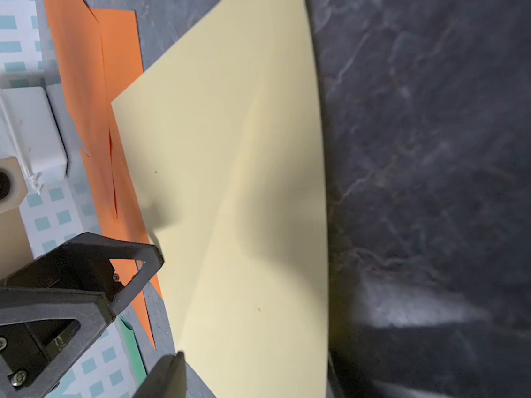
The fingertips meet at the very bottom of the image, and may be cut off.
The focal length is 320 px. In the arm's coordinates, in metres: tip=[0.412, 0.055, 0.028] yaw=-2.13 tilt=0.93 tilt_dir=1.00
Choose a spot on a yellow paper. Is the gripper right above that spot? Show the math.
Yellow paper: at (220, 123)
Going straight down, the gripper lands at: (297, 345)
Gap right in the picture ≈ -0.043 m
Gap up in the picture ≈ 0.061 m
Picture right, in the arm's axes = (cos(yaw), sin(yaw)) = (cos(-2.13), sin(-2.13)) = (-0.531, -0.848)
Picture up, in the arm's axes = (-sin(yaw), cos(yaw)) = (0.848, -0.531)
Move = gap right × picture right + gap up × picture up = -0.043 × (-0.531, -0.848) + 0.061 × (0.848, -0.531) = (0.075, 0.004) m
Target = tip + move = (0.412, 0.055) + (0.075, 0.004) = (0.487, 0.059) m
Length of the move = √(0.075² + 0.004²) = 0.075 m
Lined up (within 0.02 m)? 0.075 ≥ 0.02, so no
